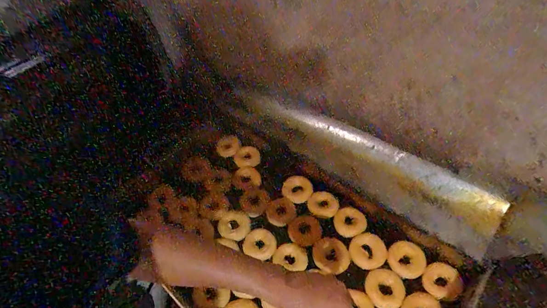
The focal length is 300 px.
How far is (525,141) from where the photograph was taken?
24.16 inches

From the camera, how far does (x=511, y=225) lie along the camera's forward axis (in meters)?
0.65

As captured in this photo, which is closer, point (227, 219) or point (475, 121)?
point (475, 121)

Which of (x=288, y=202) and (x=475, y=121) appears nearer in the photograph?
(x=475, y=121)

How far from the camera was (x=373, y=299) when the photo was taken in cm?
70.7

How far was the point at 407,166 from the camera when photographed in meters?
0.77

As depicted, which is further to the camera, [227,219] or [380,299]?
[227,219]

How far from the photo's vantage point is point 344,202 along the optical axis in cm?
84.2

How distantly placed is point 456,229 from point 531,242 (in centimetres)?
13.5

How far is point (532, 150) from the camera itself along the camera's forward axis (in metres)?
0.61

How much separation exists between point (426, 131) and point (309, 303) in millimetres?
497

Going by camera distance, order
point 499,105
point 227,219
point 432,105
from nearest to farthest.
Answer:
point 499,105
point 432,105
point 227,219

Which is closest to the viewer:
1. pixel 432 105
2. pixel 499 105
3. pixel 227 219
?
pixel 499 105

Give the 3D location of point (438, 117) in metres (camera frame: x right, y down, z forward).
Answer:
(0.380, -0.084, 0.685)

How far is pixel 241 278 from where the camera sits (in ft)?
2.40

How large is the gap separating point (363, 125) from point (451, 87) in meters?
0.21

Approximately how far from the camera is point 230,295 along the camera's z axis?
707mm

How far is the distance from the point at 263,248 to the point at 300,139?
0.32 meters

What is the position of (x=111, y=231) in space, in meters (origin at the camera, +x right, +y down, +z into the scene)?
(-0.270, 0.129, 0.495)

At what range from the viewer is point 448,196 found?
0.72m

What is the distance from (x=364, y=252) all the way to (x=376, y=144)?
0.934 feet

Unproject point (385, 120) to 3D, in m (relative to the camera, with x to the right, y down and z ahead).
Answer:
(0.281, -0.084, 0.743)

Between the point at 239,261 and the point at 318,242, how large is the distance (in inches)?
8.23
